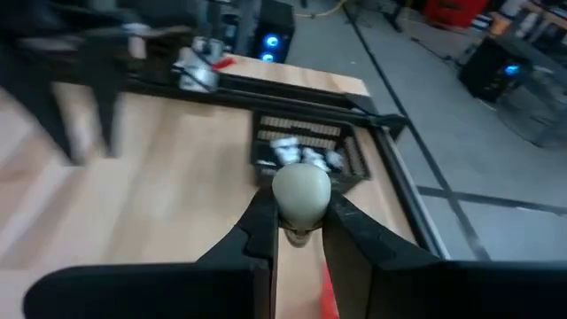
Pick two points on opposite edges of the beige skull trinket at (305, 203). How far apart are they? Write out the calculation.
Real size: about 2.4 cm
Edges: (295, 163), (313, 230)
Apparent size = sqrt((313 - 295)^2 + (230 - 163)^2) = 69 px
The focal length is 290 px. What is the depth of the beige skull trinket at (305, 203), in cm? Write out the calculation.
Depth = focal length * real size / apparent size = 290 * 2.4 / 69 = 10.1 cm
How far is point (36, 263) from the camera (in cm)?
25.6
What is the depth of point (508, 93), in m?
2.97
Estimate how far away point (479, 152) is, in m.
2.16
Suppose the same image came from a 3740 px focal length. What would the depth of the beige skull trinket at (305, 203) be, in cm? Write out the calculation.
Depth = focal length * real size / apparent size = 3740 * 2.4 / 69 = 130.1 cm
